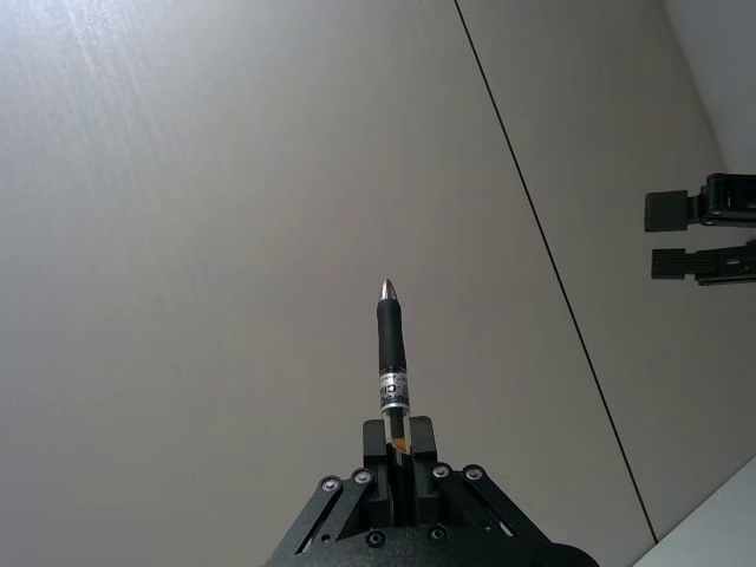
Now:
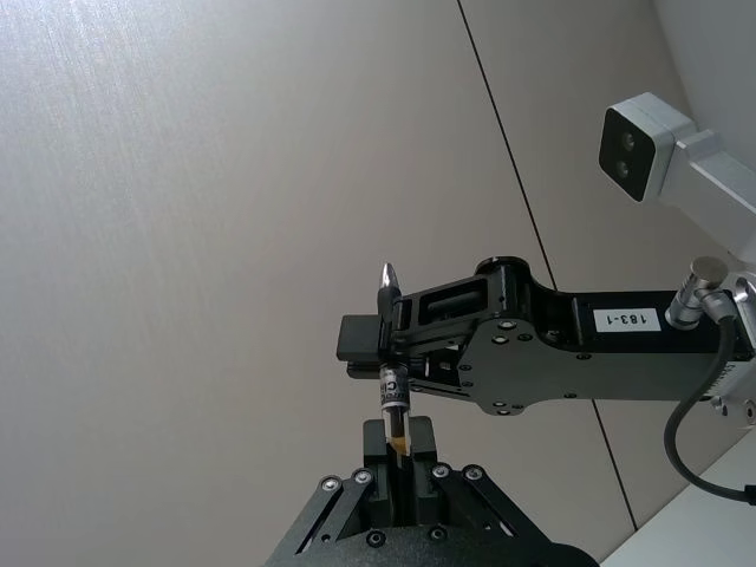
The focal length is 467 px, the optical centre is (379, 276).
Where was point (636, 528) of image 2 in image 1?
[656, 541]
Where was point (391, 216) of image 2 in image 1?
[397, 235]
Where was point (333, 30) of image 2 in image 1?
[335, 52]
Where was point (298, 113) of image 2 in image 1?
[302, 138]
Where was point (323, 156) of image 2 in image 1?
[328, 178]
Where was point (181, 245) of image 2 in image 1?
[191, 273]
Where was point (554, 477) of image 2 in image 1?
[569, 491]
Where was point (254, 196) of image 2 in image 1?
[261, 222]
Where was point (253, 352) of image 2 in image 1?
[264, 376]
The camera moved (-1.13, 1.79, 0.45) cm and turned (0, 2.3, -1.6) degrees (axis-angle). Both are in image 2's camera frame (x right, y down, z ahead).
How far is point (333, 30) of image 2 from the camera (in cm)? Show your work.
Same point in image 1: (335, 52)
Lens distortion: small
With the camera's turn undone = (335, 52) rotated by (0, -2.3, 1.6) degrees = (322, 50)
Parallax in y = 50 − 30 = 20 px
Pixels from centre = 50 − 276 = -226 px
Depth = (focal length × move down − pixels from centre × move ahead) ÷ parallax = (467 × 1.79 − (-226) × 0.45) ÷ 20 = (835.93 − (-101.7)) ÷ 20 = 937.63 ÷ 20 = 46.9 cm
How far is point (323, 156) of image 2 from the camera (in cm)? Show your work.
Same point in image 1: (328, 178)
Lens distortion: small
With the camera's turn undone = (328, 178) rotated by (0, -2.3, 1.6) degrees = (312, 176)
Parallax in y = 176 − 156 = 20 px
Pixels from centre = 176 − 276 = -100 px
Depth = (focal length × move down − pixels from centre × move ahead) ÷ parallax = (467 × 1.79 − (-100) × 0.45) ÷ 20 = (835.93 − (-45)) ÷ 20 = 880.93 ÷ 20 = 44.0 cm
